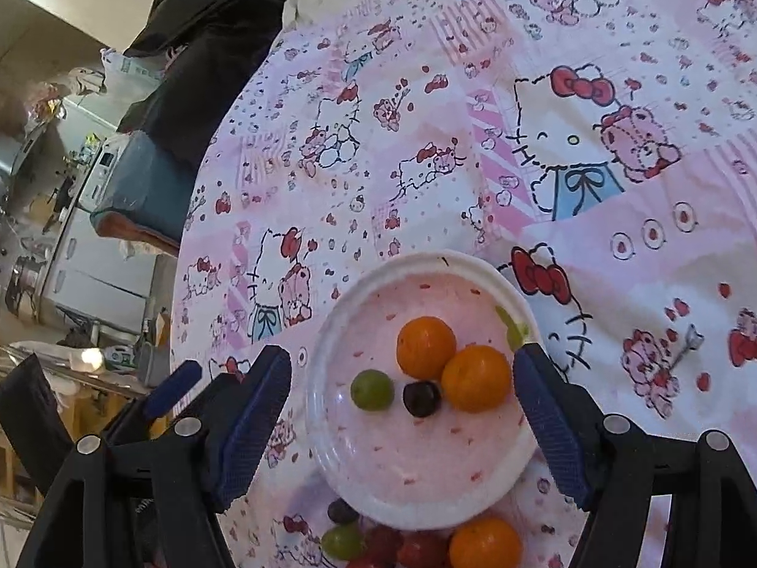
From this photo, how wide is the small orange at (425, 341)?
A: 0.019 m
B: 0.028 m
C: 0.013 m
D: 0.040 m
D
From this photo, how wide is the grape at (371, 391)?
A: 0.032 m
B: 0.017 m
A
Please estimate how far the grape at (371, 391) lies from the pink plate at (411, 473).
A: 0.114 m
B: 0.069 m
B
